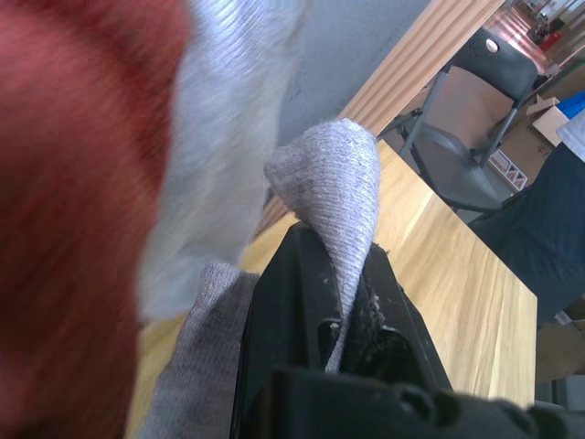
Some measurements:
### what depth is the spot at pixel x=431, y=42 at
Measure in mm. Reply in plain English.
The spot at pixel x=431, y=42 appears at a camera distance of 292mm.

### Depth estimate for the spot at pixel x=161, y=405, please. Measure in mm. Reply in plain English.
The spot at pixel x=161, y=405 sits 82mm from the camera.

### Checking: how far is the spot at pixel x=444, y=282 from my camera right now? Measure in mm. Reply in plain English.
The distance from the camera to the spot at pixel x=444, y=282 is 347mm.

